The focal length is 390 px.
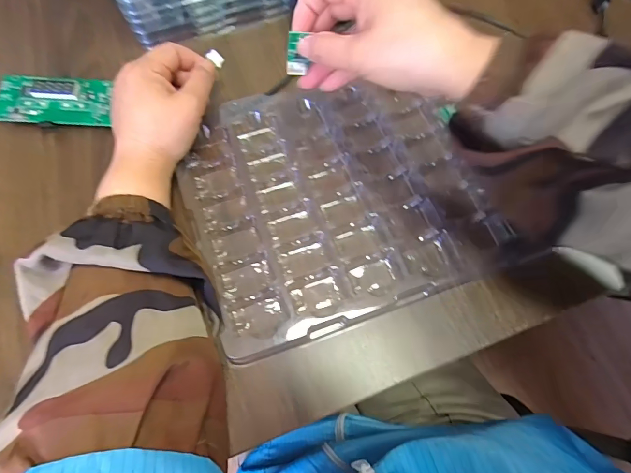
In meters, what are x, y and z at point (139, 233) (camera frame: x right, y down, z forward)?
(-0.109, -0.002, 0.240)

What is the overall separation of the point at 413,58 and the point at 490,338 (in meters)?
0.206

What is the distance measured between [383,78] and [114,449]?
255 millimetres

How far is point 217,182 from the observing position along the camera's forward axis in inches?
12.77

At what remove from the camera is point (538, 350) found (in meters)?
0.912

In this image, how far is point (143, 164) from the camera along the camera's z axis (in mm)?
277

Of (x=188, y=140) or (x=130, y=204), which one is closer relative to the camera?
(x=130, y=204)

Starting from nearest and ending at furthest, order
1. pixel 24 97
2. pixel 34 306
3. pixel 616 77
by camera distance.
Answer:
pixel 616 77, pixel 34 306, pixel 24 97

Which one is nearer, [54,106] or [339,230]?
[339,230]

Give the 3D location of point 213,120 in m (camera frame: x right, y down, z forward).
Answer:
(-0.091, -0.105, 0.347)

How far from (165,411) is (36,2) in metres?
0.428

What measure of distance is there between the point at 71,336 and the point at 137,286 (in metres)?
0.043

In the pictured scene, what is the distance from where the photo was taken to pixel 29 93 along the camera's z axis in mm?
335

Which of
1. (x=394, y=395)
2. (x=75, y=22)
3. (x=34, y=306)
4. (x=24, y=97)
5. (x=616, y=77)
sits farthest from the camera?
(x=394, y=395)

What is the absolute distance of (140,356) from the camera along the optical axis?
0.711ft

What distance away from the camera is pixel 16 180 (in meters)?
0.319

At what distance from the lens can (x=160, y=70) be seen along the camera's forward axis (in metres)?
0.296

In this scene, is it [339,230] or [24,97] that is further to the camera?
[24,97]

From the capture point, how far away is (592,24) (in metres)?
0.396

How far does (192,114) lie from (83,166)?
11.3 cm

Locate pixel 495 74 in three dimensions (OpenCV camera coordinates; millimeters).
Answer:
(102, -92, 218)

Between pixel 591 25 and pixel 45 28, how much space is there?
1.809 ft

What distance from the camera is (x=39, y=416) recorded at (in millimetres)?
197
